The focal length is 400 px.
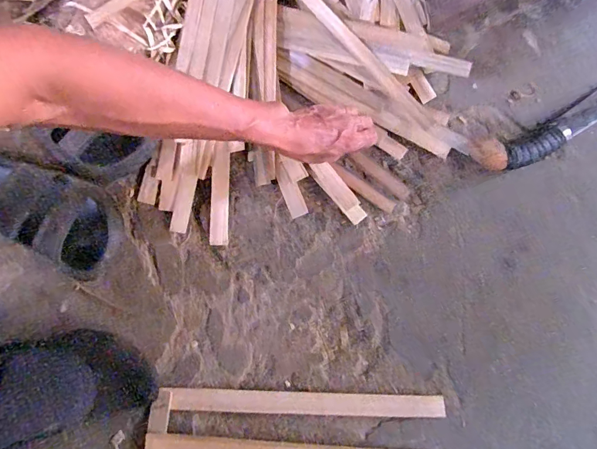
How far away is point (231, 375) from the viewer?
0.48m

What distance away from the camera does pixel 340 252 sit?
0.52m

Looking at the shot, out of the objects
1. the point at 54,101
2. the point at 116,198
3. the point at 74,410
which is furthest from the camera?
the point at 116,198

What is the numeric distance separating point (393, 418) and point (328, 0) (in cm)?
56.7

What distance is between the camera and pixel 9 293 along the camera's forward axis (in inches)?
19.68

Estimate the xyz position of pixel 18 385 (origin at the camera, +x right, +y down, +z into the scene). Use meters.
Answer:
(-0.298, 0.172, 0.425)

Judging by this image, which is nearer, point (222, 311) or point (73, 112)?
point (73, 112)

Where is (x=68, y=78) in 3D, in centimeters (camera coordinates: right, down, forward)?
(-16.4, -10.4, 28.3)

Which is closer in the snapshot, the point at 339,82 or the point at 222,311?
the point at 222,311

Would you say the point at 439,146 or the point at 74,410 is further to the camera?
the point at 439,146

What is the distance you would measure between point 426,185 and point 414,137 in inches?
2.63

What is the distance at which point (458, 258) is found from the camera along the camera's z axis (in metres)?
0.53

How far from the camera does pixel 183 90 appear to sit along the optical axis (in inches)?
13.75

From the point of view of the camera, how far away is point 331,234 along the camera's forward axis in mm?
517

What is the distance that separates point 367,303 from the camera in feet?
1.67

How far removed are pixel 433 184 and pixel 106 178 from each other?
1.426ft

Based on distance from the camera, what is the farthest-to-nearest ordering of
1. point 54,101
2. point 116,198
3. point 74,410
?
point 116,198, point 74,410, point 54,101

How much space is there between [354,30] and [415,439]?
21.32 inches

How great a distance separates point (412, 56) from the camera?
1.807 feet

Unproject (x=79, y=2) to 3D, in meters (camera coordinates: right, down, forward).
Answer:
(-0.301, -0.306, 0.543)

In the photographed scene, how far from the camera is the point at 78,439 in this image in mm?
434

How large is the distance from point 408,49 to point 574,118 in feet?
0.83
